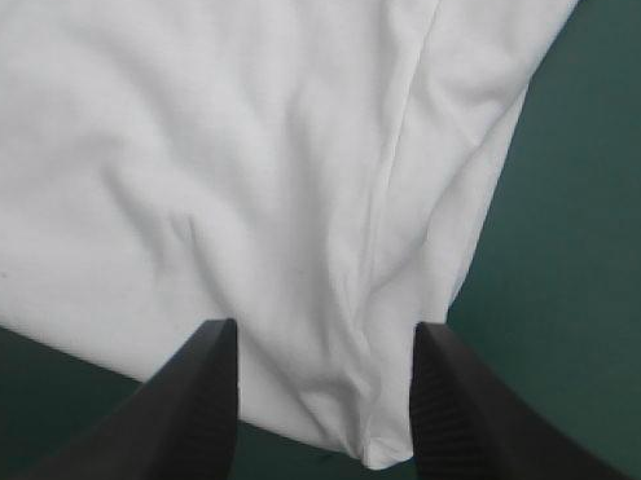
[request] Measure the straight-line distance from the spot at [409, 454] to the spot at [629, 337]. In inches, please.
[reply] They're about 4 inches apart.
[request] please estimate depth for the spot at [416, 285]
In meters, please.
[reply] Depth: 0.27 meters.
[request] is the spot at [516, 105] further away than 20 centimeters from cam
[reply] yes
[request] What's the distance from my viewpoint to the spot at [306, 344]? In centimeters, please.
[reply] Depth: 25 centimeters.
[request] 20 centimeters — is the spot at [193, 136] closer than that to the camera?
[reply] no
